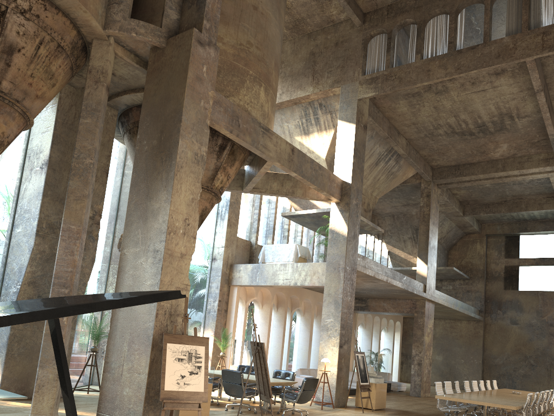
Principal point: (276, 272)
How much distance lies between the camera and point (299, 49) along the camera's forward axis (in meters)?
15.5

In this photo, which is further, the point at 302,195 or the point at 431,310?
the point at 431,310

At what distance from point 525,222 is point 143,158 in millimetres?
23934

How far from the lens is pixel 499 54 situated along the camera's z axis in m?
11.7

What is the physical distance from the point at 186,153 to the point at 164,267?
189 centimetres

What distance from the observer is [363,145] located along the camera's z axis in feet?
46.4

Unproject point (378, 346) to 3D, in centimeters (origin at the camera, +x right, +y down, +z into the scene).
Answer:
(542, 396, 2525)

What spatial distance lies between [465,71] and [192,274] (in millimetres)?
47704

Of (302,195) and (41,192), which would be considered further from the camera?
(302,195)

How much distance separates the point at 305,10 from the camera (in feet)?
47.3

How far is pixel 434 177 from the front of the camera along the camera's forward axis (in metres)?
19.8

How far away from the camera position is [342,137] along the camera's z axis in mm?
13971

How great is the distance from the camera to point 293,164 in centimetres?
1163

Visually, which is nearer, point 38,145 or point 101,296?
point 101,296

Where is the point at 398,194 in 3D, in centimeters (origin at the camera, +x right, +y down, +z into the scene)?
(560, -359, 2184)

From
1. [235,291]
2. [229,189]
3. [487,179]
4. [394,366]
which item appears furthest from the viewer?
[394,366]

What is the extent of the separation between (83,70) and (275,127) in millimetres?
8359

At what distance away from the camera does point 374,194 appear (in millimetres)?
19229

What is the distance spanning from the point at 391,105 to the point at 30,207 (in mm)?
11081

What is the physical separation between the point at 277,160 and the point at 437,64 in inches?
210

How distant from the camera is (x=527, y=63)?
11.5 metres

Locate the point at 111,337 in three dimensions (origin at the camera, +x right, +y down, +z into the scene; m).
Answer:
(-2.64, 1.04, 7.58)

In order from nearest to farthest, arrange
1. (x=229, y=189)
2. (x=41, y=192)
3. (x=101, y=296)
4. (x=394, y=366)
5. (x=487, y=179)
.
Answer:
(x=101, y=296) → (x=41, y=192) → (x=229, y=189) → (x=487, y=179) → (x=394, y=366)
